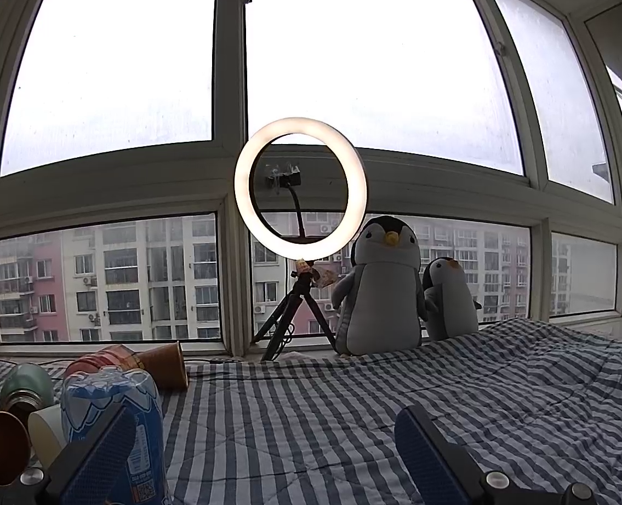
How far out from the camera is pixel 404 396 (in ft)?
1.357

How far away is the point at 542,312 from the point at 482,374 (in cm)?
57.0

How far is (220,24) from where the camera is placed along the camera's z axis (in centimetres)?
68.2

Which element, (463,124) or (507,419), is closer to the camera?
(507,419)

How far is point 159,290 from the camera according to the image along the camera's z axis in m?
0.691

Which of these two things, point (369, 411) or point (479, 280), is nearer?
point (369, 411)

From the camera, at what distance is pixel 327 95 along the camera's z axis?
76.7 centimetres

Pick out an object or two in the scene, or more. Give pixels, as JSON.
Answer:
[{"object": "printed cup", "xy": [131, 458]}, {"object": "ring light", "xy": [301, 187]}]

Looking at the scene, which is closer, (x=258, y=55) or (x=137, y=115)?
(x=137, y=115)

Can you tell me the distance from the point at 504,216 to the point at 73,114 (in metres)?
1.126

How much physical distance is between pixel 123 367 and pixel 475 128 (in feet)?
3.340

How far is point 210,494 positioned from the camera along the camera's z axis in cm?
21.0

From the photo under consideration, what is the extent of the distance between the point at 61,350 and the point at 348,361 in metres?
0.637

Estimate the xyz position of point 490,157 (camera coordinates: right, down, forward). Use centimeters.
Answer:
(53.2, -29.8, 87.5)

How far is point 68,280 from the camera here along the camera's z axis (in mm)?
642

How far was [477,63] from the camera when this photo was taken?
2.901 ft

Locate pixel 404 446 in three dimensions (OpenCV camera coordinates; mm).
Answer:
(33, 62, 96)

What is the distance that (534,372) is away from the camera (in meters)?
0.434
